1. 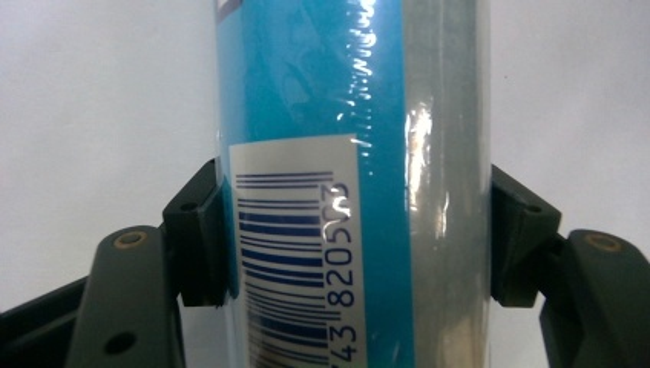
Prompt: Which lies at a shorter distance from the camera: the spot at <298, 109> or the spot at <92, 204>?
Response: The spot at <298, 109>.

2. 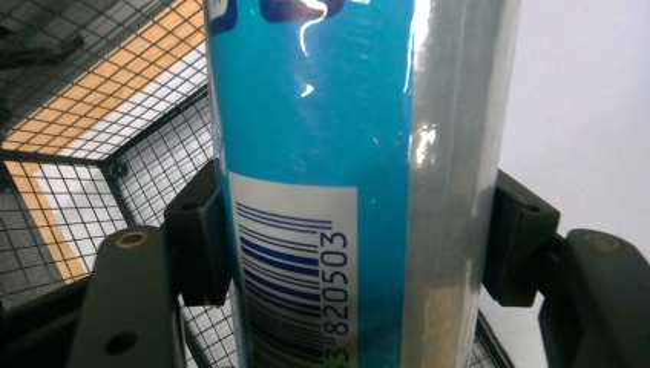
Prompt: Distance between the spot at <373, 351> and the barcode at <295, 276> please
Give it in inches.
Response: 1.0 inches.

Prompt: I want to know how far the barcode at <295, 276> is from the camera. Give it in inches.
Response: 2.7 inches.

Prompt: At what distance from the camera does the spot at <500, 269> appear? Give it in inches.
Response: 3.2 inches.

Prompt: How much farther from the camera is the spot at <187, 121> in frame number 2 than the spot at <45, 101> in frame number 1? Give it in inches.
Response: 7.3 inches.

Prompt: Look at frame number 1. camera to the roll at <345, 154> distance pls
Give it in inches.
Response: 2.4 inches.

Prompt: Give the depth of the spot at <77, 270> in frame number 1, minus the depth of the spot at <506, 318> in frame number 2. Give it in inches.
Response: -5.1 inches.

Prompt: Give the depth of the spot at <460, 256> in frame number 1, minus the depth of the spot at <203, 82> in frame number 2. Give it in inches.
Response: -8.4 inches.

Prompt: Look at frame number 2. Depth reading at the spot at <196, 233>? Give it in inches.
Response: 2.9 inches.

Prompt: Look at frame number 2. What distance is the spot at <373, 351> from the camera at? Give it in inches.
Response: 2.8 inches.

